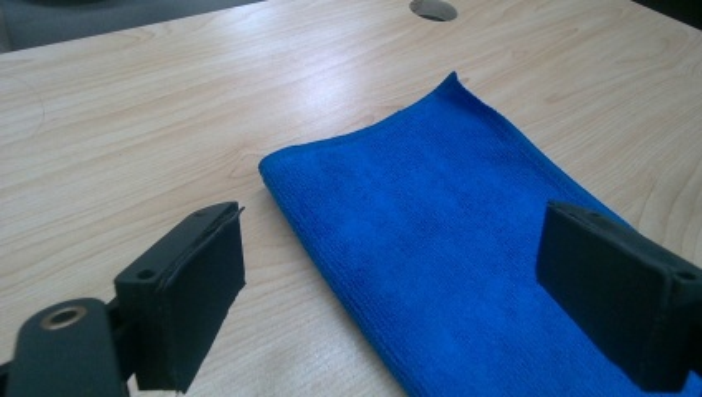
Q: How much farther from the camera is point (514, 159) than the cloth near (431, 215)?
A: It's 30mm deeper.
Q: I want to know how far point (278, 103) is from the camera.
A: Looks like 246mm.
Q: What depth would a depth sensor at the camera report for point (563, 131)?
A: I'd estimate 258mm.
